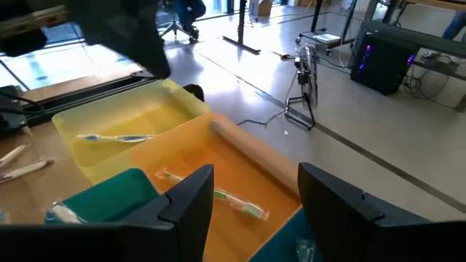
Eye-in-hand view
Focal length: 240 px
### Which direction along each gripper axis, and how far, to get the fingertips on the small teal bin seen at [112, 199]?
199 mm to the left, 165 mm down and 196 mm forward to reach the small teal bin seen at [112, 199].

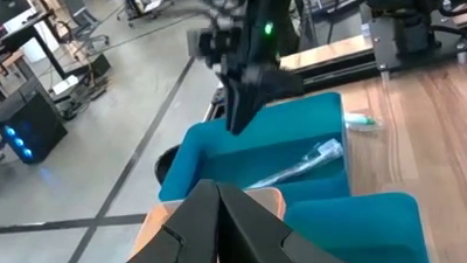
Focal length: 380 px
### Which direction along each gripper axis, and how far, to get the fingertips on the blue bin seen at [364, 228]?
179 mm to the right, 169 mm down and 246 mm forward to reach the blue bin seen at [364, 228].

